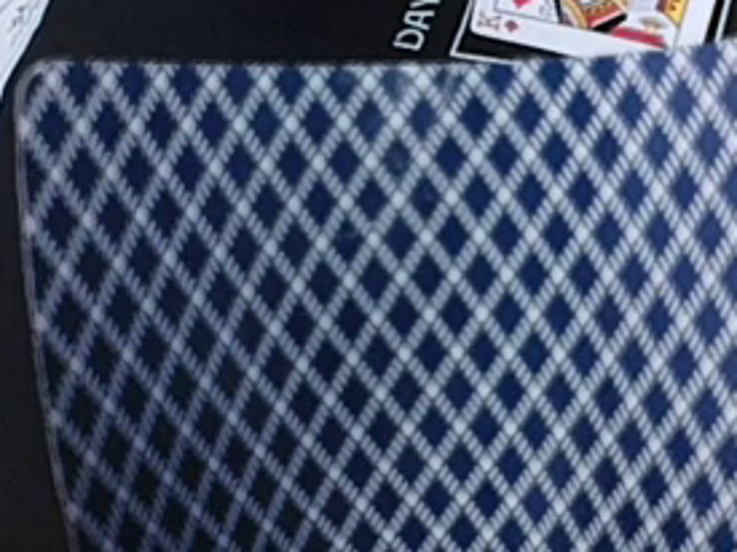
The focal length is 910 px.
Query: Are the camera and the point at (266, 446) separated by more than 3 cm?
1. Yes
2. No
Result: 1. Yes
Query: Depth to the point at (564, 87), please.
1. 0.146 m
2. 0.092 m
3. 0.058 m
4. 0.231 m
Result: 3. 0.058 m
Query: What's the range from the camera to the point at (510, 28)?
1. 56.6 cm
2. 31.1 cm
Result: 2. 31.1 cm
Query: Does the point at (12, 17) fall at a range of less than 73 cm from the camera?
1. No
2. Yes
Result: 2. Yes
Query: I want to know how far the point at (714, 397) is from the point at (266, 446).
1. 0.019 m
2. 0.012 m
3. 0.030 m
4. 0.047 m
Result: 3. 0.030 m
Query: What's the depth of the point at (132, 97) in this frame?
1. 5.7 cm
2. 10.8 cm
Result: 1. 5.7 cm
